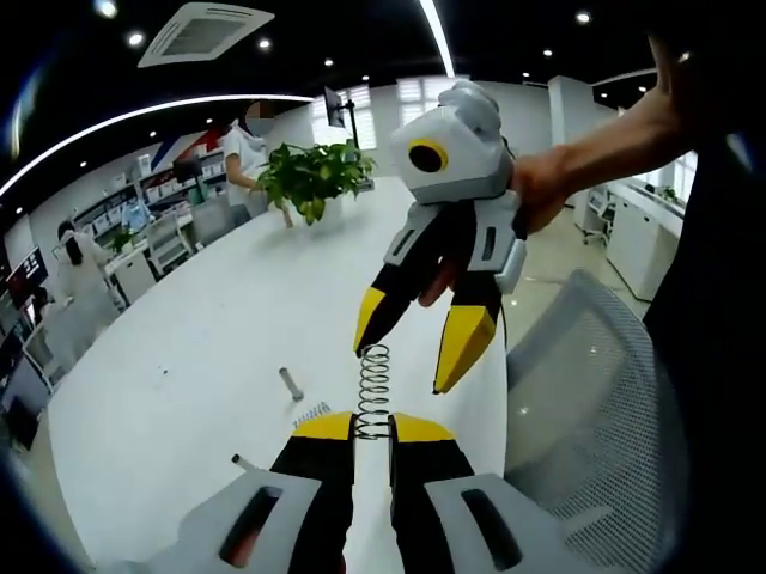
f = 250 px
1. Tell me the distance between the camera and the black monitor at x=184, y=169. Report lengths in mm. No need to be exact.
Around 2654 mm
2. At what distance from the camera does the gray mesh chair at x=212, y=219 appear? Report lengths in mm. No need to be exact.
Around 2259 mm
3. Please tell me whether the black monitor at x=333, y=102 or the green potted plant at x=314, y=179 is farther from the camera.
The black monitor
